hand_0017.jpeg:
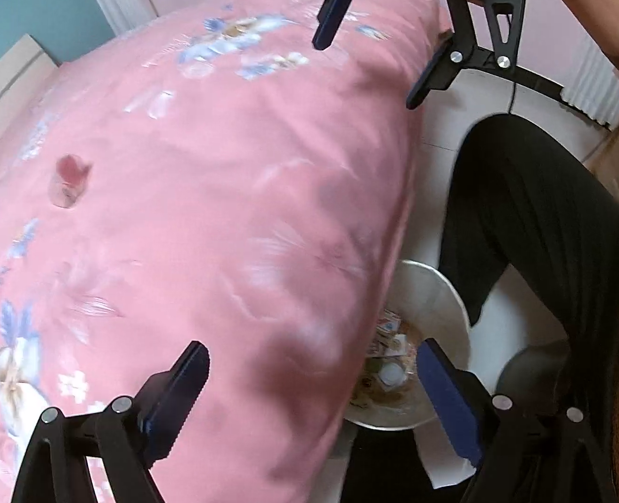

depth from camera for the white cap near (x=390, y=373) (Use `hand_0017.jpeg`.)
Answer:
0.575 meters
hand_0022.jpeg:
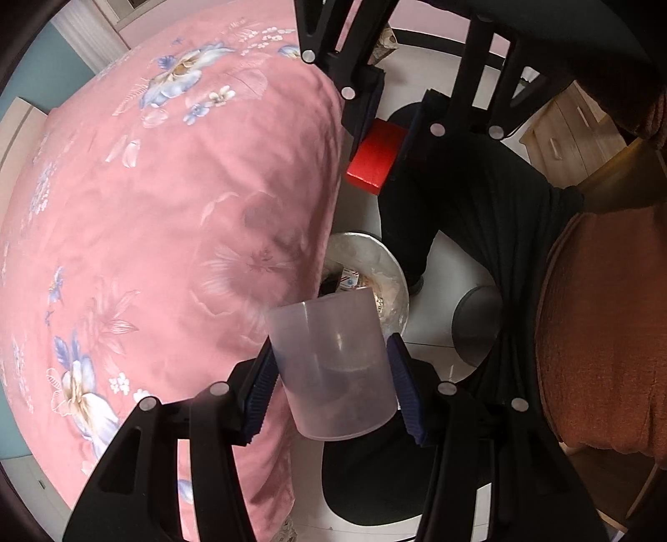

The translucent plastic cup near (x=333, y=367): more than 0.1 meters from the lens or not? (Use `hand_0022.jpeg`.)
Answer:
No
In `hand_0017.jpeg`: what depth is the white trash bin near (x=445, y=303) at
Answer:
0.421 meters
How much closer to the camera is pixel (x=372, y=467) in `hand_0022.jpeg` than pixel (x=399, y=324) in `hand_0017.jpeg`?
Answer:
0.355 meters
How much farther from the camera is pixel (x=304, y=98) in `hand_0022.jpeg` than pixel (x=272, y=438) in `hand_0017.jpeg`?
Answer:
0.120 meters
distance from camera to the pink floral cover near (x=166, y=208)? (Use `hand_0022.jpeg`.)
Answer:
0.234 meters
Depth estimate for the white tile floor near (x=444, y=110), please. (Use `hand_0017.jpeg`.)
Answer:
0.953 meters
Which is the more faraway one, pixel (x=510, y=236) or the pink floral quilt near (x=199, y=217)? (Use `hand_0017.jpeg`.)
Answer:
Pixel (x=510, y=236)
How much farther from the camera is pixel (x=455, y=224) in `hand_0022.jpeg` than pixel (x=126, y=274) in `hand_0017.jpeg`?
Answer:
0.181 meters
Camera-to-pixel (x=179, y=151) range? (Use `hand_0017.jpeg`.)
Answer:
0.247 meters
